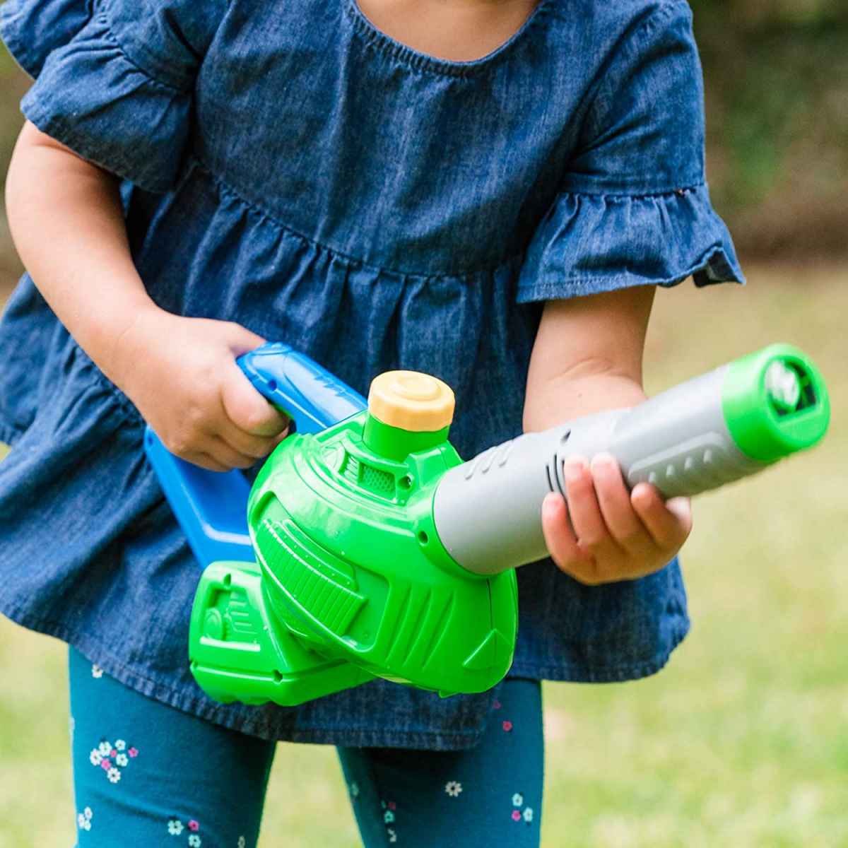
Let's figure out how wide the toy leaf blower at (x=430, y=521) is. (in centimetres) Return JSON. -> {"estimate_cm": 16.9}
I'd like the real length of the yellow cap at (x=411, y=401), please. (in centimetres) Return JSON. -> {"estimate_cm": 4.4}
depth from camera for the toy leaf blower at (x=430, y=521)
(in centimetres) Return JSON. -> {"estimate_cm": 108.9}
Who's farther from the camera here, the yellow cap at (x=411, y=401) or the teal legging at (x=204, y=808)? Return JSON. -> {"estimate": "teal legging"}
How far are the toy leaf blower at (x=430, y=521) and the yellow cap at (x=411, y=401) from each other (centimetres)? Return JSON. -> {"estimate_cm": 6.2}
